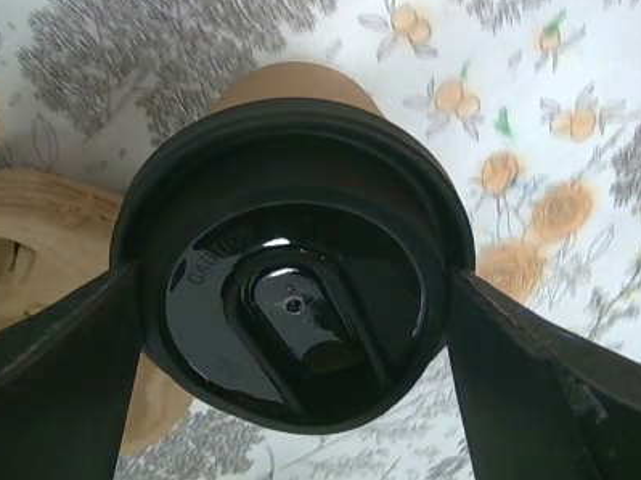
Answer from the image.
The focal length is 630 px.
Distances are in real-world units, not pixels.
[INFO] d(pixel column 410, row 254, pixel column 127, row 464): 25.7 centimeters.
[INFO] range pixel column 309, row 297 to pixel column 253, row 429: 21.0 centimeters.
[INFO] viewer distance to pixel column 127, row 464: 33.4 centimeters.
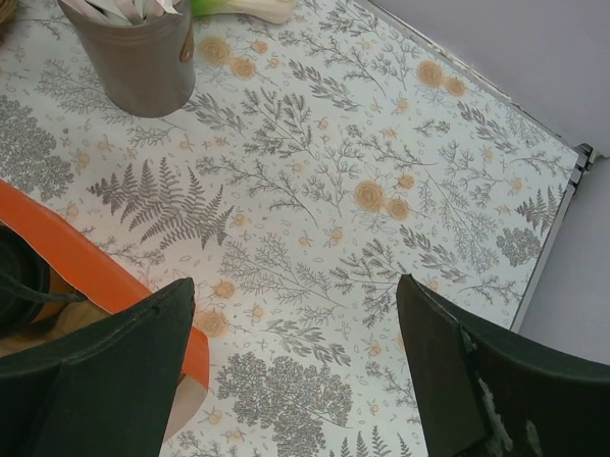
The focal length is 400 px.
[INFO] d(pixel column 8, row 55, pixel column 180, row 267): 30.2 centimeters.
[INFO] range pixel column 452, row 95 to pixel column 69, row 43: 48.5 centimeters.
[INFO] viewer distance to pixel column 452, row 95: 55.7 centimeters.
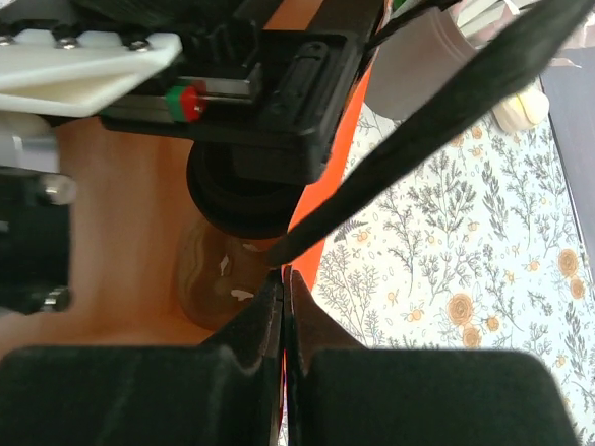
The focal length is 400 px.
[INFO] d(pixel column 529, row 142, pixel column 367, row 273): 32.0 centimeters.
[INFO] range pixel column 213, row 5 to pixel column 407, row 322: 44.3 centimeters.
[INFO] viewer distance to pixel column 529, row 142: 56.9 centimeters.
